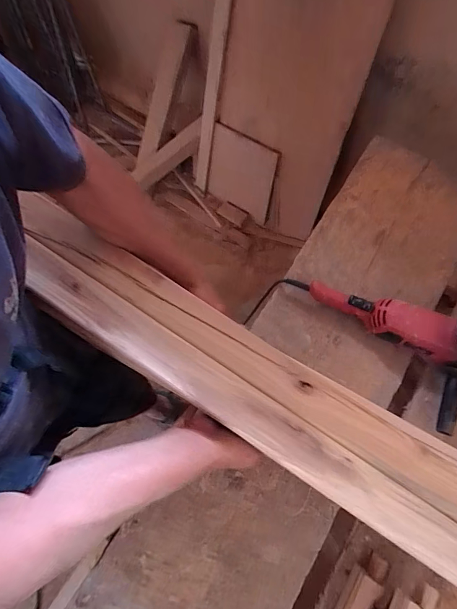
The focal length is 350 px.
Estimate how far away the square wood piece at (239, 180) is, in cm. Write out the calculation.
Edges: (216, 123), (262, 224)
Real span ≈ 49.0 cm
Apparent span = √((262 − 216)² + (224 − 123)²) = 111 px
Depth = focal length × real span ÷ apparent span = 350 × 49.0 ÷ 111 = 154.5 cm
